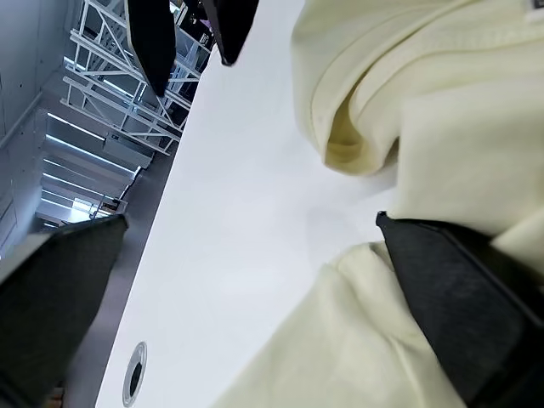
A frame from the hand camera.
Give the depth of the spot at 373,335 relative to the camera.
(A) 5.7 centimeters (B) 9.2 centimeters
B
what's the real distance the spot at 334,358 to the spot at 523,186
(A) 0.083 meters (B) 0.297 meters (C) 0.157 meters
A
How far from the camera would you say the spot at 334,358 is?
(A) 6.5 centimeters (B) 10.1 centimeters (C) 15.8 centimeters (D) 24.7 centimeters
B
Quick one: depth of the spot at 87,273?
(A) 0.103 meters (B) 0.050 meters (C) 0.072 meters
C
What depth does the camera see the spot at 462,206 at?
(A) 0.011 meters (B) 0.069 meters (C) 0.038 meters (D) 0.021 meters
B
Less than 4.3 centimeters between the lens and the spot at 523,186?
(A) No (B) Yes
A
